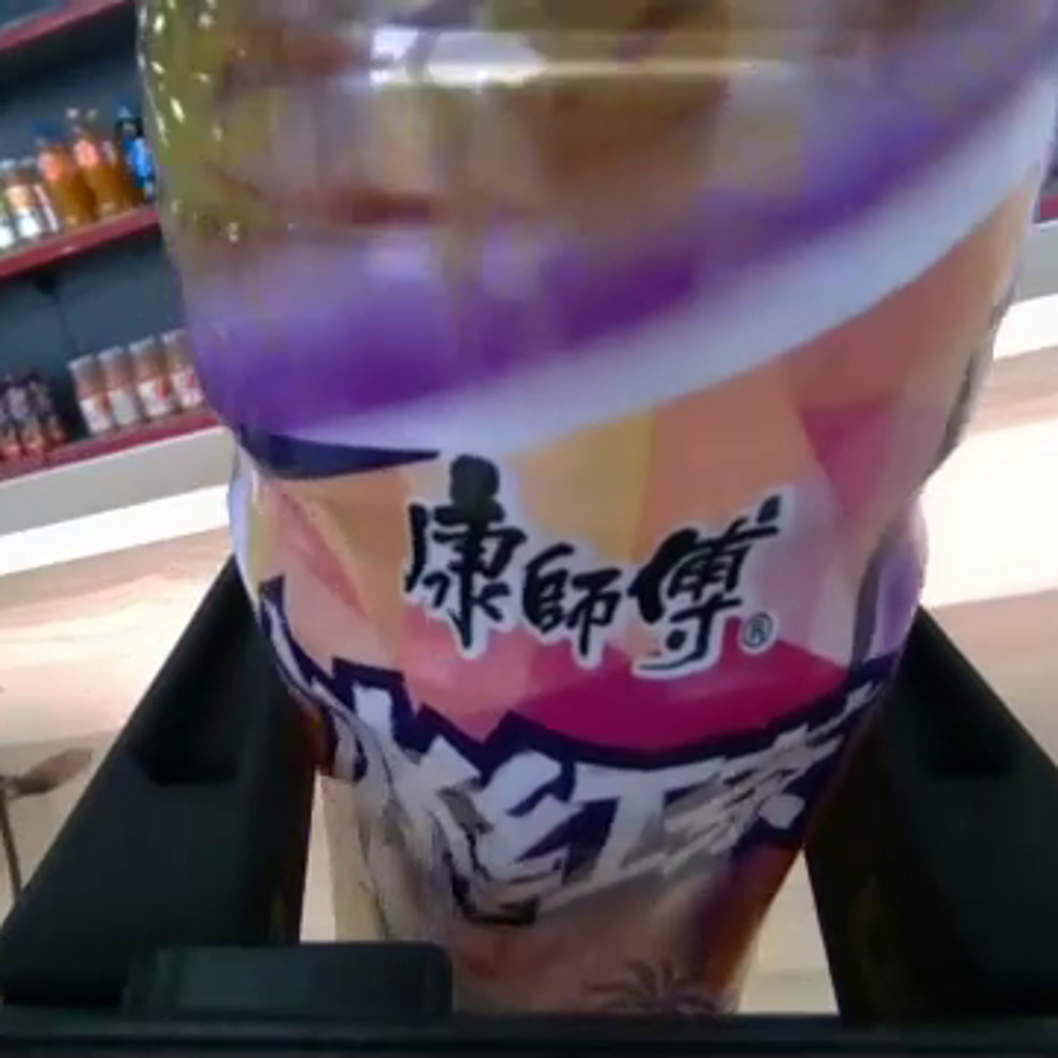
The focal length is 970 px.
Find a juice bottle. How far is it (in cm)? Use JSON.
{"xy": [60, 177], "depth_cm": 193.0}
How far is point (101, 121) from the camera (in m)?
1.999
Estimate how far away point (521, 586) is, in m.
0.065
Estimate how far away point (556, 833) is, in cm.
7.8
